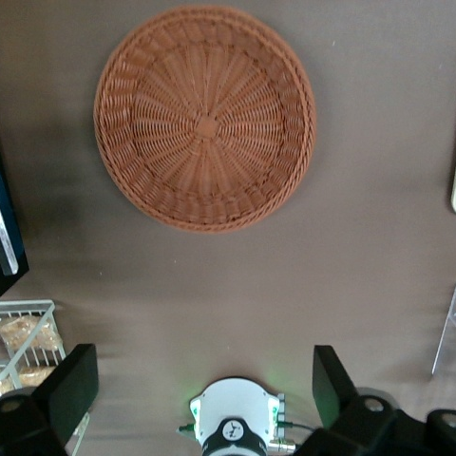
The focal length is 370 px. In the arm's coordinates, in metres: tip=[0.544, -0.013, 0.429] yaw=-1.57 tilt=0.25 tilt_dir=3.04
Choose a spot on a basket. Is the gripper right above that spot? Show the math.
Basket: at (204, 118)
Where the gripper would land: (231, 156)
Error right in the picture ≈ -0.037 m
Error up in the picture ≈ 0.055 m
Picture right, in the arm's axes = (cos(yaw), sin(yaw)) = (cos(-1.57), sin(-1.57)) = (0.001, -1.000)
Picture up, in the arm's axes = (-sin(yaw), cos(yaw)) = (1.000, 0.001)
Move = error right × picture right + error up × picture up = -0.037 × (0.001, -1.000) + 0.055 × (1.000, 0.001) = (0.055, 0.037) m
Target = tip + move = (0.544, -0.013) + (0.055, 0.037) = (0.599, 0.024) m
Length of the move = √(0.055² + 0.037²) = 0.066 m
Lined up (within 0.02 m)? 0.066 ≥ 0.02, so no
